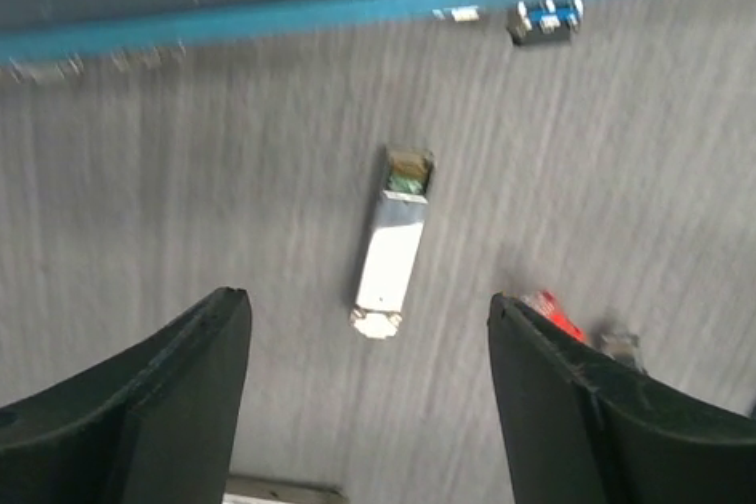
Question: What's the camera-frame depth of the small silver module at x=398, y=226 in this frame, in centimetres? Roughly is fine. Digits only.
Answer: 18

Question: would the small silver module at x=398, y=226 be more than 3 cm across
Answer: No

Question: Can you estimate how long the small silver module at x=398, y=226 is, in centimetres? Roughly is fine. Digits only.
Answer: 6

